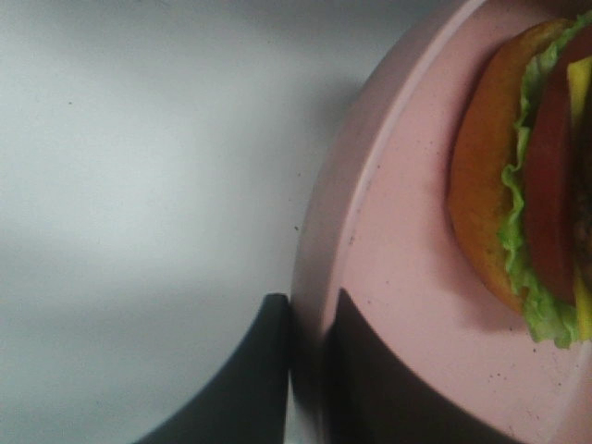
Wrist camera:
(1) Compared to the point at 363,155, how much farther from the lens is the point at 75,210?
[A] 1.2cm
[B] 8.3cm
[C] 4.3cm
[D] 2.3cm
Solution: B
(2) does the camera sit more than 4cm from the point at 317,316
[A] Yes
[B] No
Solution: A
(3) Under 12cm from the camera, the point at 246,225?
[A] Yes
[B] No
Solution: B
